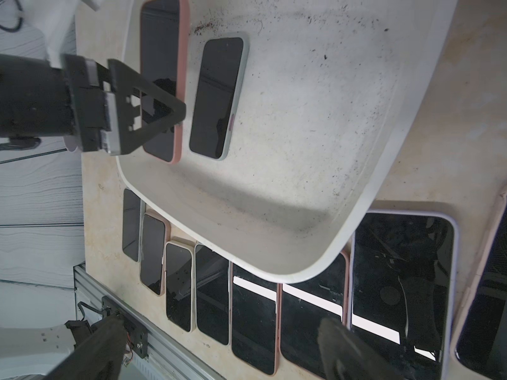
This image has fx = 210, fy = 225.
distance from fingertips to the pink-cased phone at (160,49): 23.8 centimetres.
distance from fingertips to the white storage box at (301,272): 11.2 centimetres.
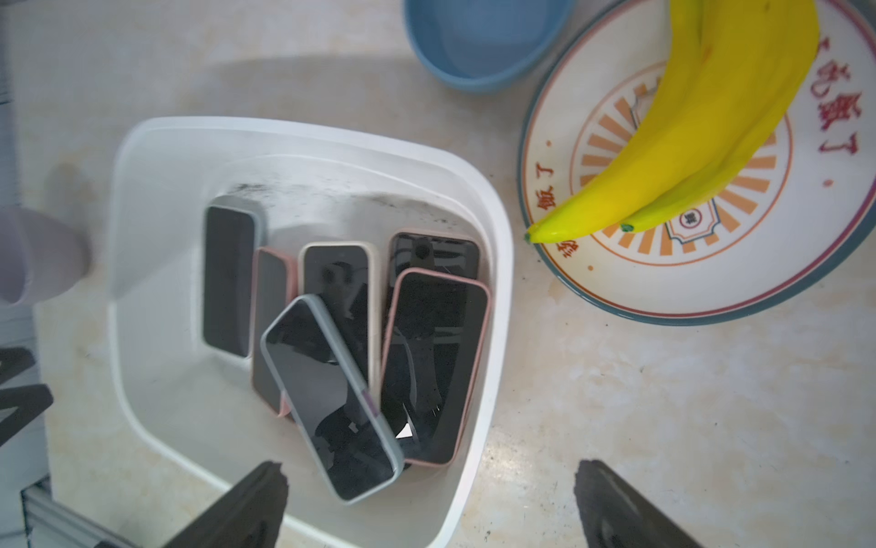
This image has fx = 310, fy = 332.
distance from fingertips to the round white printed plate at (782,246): 24.7 centimetres.
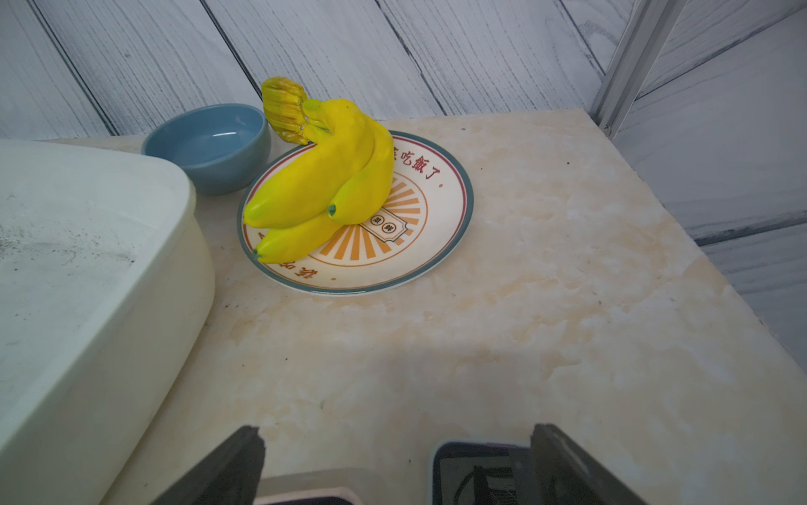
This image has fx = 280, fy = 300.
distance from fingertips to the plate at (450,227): 15.7 centimetres.
